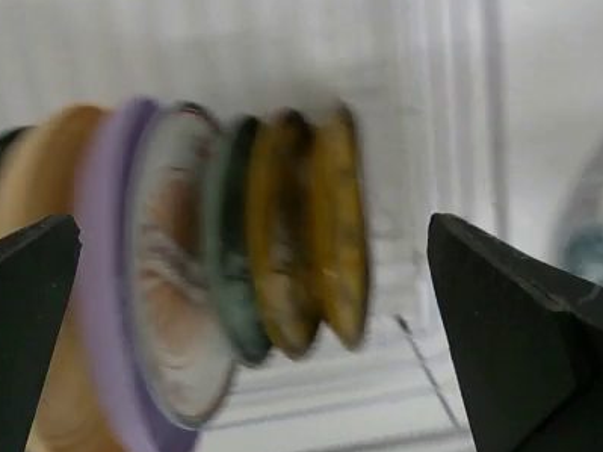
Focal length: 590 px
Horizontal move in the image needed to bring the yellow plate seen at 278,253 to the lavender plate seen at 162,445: left.
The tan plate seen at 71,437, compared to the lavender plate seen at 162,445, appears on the left side in the image.
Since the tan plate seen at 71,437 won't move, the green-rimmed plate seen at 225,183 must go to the left in the image to meet it.
